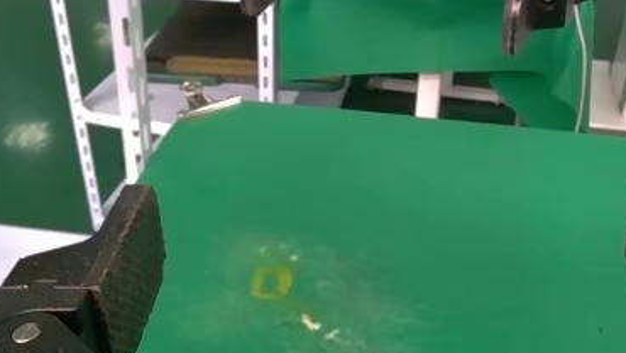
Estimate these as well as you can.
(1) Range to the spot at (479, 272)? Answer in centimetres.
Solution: approx. 60.7 centimetres
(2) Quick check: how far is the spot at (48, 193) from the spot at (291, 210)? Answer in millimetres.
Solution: approx. 1606 millimetres
